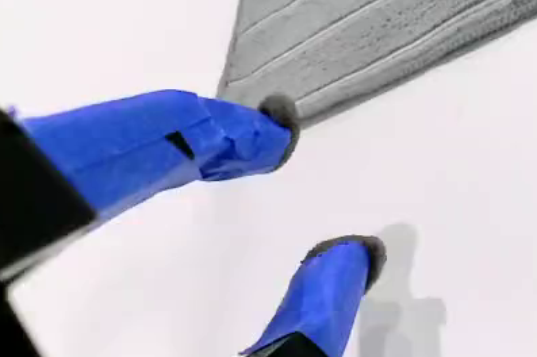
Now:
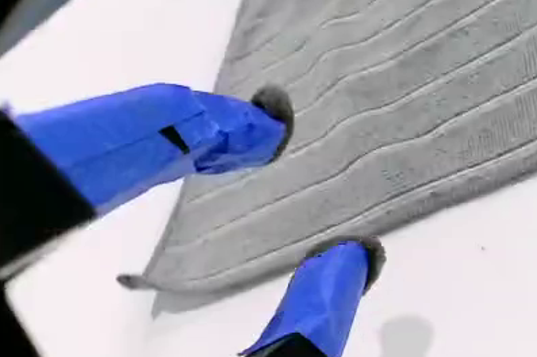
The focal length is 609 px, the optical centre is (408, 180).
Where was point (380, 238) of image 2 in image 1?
[453, 58]
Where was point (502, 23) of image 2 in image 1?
out of view
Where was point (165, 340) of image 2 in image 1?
[230, 183]
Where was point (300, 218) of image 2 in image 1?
[359, 42]
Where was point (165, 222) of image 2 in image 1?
[218, 59]
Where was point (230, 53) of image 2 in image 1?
out of view
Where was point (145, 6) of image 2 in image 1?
out of view
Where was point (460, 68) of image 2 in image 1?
out of view
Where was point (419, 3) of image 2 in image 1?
out of view
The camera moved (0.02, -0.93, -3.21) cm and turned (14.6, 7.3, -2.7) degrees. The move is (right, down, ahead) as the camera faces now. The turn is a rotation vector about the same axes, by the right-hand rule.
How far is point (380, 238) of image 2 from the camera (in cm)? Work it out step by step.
Same point in image 1: (453, 58)
Lens distortion: small
Corrected for the turn = (453, 58) rotated by (-14.6, -7.3, 2.7) degrees = (377, 215)
Parallax in y = 215 - 238 = -23 px
Pixels from centre = 215 - 180 = 35 px
Depth = (focal length * move down - pixels from centre * move ahead) / parallax = (609 * (-0.93) - 35 * (-3.21)) / (-23) = (-566.37 - (-112.35)) / (-23) = -454.02 / (-23) = 19.7 cm
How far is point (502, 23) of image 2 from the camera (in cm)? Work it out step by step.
Same point in image 1: out of view, so can't triangulate
Depth ≈ 21.6 cm
